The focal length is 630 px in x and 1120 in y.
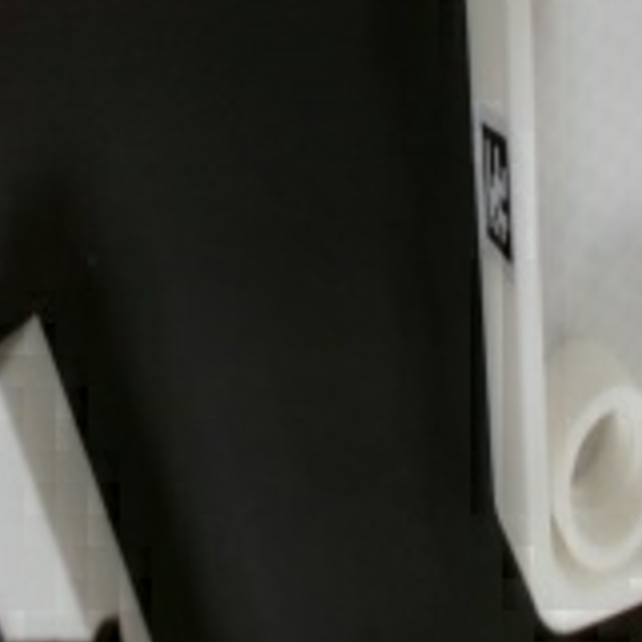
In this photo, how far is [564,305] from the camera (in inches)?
7.83

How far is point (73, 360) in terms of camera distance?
19.2 cm

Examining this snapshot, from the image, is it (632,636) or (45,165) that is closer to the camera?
(45,165)

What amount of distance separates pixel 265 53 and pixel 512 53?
2.69 inches

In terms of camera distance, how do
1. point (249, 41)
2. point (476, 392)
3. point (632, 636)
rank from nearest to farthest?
1. point (249, 41)
2. point (476, 392)
3. point (632, 636)

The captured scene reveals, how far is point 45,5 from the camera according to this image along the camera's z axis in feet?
0.573

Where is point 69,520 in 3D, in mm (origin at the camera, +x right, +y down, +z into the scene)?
(-69, 31, 177)

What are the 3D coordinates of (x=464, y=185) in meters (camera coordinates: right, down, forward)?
(0.044, -0.023, 0.192)

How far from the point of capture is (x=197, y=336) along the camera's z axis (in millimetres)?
194

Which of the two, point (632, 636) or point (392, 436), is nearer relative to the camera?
point (392, 436)

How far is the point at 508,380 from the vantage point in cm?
18.3

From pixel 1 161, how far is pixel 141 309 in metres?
0.043

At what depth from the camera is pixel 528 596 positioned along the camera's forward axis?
0.220 metres

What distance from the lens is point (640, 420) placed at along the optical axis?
18.1cm

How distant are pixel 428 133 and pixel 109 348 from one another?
102 mm

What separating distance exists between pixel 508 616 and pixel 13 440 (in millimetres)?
161

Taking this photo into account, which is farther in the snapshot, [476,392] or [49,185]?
[476,392]

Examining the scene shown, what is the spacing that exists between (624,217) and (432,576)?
91mm

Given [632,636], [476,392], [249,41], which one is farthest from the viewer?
[632,636]

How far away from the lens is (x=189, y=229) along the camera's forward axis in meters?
0.188

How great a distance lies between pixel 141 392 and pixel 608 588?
0.144 metres

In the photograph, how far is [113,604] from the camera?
0.191 metres

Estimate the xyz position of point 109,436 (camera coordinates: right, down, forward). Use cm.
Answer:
(-6.5, 2.0, 19.7)
